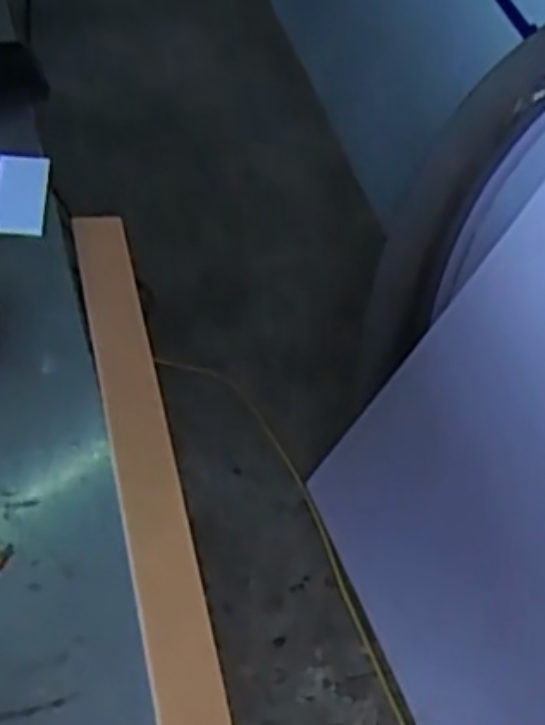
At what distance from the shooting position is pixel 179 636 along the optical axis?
536mm

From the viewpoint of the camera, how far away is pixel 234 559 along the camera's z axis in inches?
55.92

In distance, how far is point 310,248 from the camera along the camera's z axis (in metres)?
1.974

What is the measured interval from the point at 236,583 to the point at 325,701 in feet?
0.706

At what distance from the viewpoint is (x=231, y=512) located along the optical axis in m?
1.467

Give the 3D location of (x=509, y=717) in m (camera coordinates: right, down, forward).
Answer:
(0.292, 0.434, 1.159)

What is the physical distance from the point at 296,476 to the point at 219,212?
2.203 ft

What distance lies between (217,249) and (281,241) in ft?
0.447

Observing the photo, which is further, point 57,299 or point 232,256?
point 232,256

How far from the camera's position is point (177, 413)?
62.06 inches

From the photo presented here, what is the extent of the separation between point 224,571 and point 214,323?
0.549m

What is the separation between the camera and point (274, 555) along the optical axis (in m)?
1.436

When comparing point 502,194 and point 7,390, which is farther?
point 502,194

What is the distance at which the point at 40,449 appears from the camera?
0.621 meters

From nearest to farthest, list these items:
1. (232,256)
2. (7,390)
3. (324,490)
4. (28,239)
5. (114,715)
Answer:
(114,715), (7,390), (28,239), (324,490), (232,256)

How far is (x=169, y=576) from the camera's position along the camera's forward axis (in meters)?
0.557

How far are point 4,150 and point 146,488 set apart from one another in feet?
1.168

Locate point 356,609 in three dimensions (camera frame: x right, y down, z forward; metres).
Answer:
(0.123, 0.359, 1.394)

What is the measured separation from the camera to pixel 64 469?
61.0 centimetres

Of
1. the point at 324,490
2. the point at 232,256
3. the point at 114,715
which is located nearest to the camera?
the point at 114,715

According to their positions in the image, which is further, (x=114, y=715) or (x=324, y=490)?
(x=324, y=490)

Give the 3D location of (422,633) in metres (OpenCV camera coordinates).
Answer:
(0.202, 0.366, 1.292)

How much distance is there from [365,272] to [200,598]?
145.0cm
